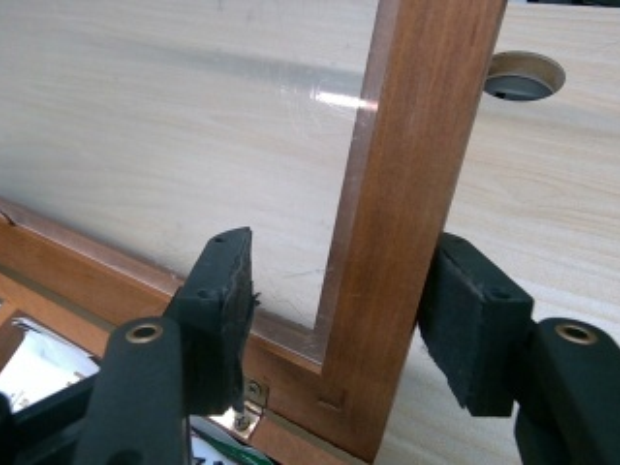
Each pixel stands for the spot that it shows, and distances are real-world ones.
From the point at x=584, y=107 to the point at x=307, y=388 it is 22.9 cm.
From the point at x=82, y=136 to the point at x=564, y=214 it is 29.0 cm.
From the point at x=371, y=229 to the point at x=239, y=136 it is 19.4 cm.
The scene depth at the point at x=239, y=136 is 25.7 cm.
The camera is separated from the point at x=82, y=136 by 28.0 cm.
